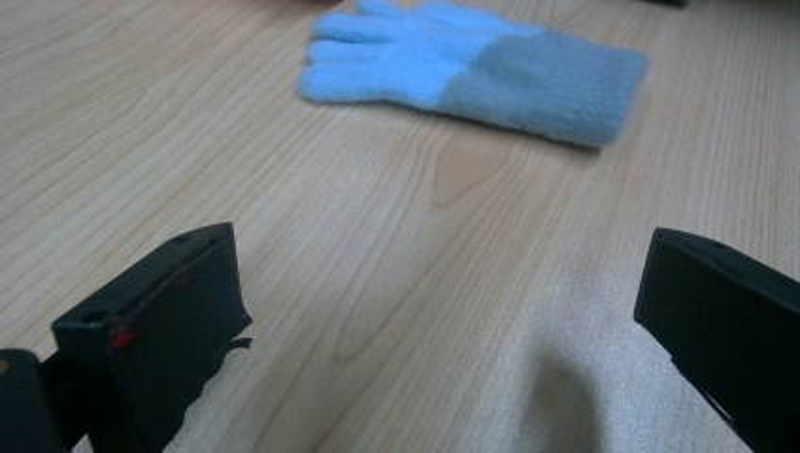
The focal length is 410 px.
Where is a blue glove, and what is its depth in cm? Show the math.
Pixel: (436, 57)
Edges: (316, 41), (635, 94)
Span in the image = sqrt((635 - 316)^2 + (94 - 41)^2) = 323 px
Real span ≈ 12.8 cm
Distance from the camera = focal length * real span / span in the image = 410 * 12.8 / 323 = 16.2 cm
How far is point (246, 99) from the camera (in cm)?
16.5
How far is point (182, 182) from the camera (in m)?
0.14
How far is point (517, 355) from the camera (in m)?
0.11
